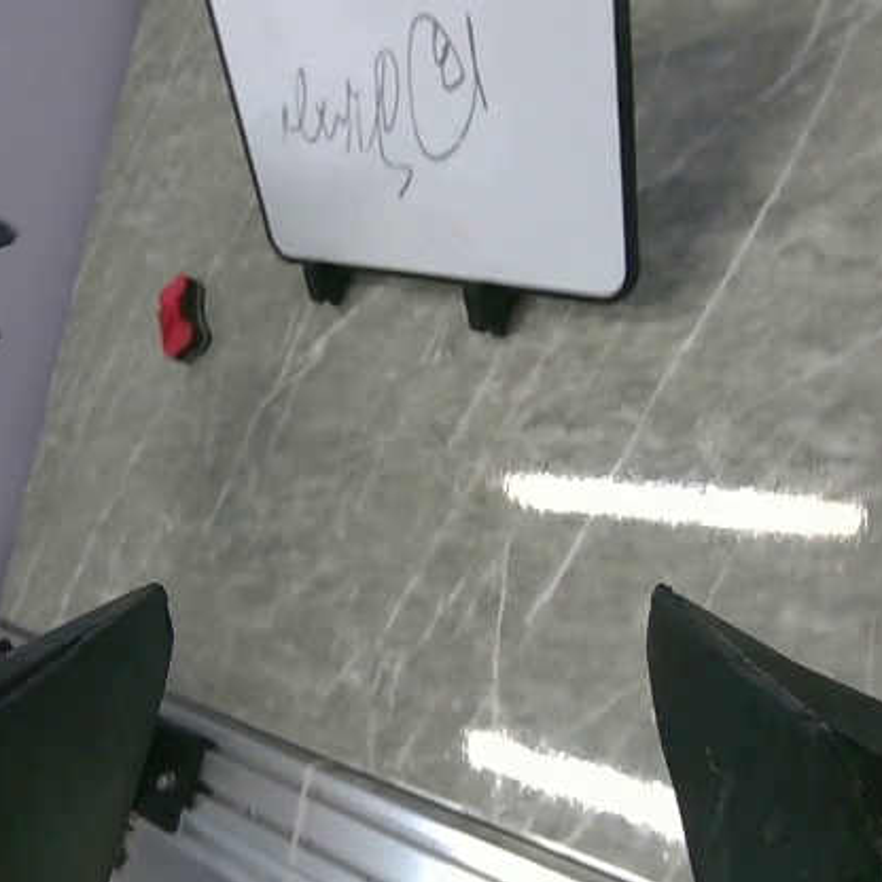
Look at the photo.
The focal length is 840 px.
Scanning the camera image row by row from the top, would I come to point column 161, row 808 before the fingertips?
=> no
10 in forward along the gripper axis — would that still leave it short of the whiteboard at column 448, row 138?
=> yes
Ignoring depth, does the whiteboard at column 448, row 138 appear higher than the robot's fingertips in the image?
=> yes
